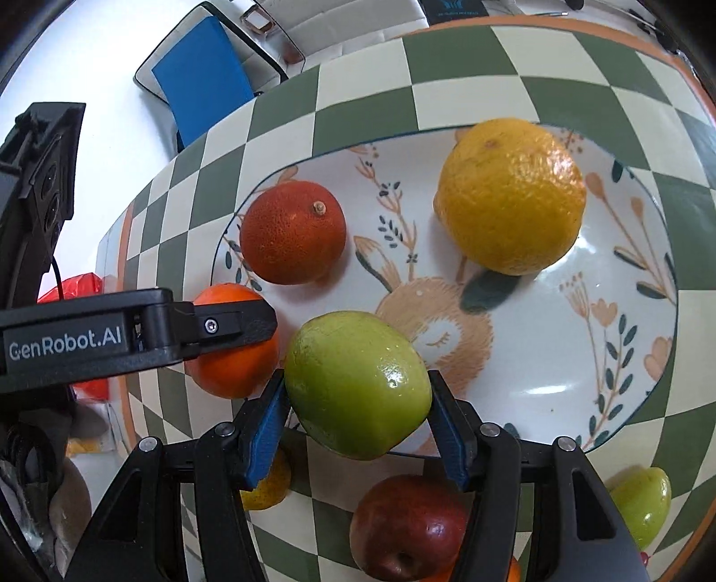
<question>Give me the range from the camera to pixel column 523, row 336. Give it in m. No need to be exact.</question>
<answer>0.11 metres</answer>
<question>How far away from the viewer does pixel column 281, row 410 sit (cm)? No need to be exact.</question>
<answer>9 centimetres</answer>
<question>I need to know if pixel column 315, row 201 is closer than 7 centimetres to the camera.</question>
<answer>No</answer>
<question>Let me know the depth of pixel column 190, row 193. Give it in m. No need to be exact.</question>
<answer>0.26 metres</answer>
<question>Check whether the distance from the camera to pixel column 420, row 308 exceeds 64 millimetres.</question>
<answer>Yes</answer>
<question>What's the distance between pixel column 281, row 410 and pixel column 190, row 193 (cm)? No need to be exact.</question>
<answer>28 centimetres</answer>
